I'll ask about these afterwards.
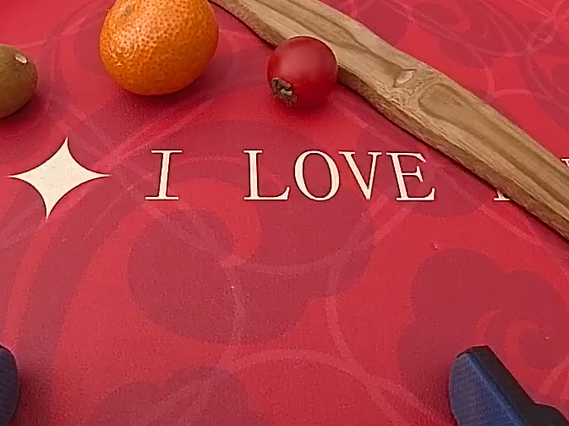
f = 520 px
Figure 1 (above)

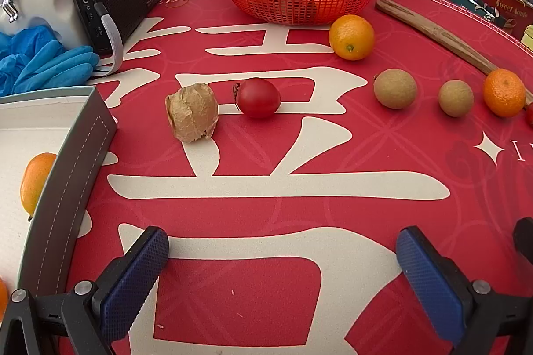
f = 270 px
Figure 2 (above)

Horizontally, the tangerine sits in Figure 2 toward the right.
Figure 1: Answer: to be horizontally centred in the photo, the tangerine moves right.
